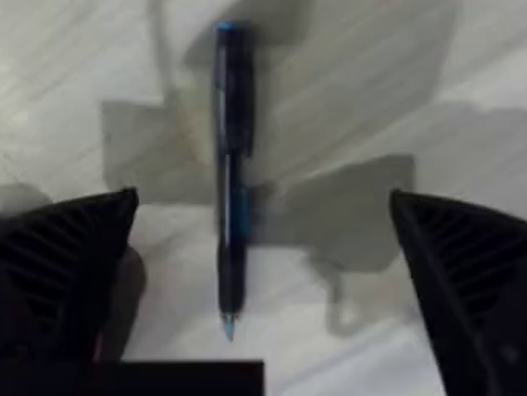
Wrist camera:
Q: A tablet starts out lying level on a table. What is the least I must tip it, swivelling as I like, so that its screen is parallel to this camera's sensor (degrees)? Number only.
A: 22
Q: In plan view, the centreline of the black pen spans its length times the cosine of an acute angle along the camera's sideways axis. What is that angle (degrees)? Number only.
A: 89
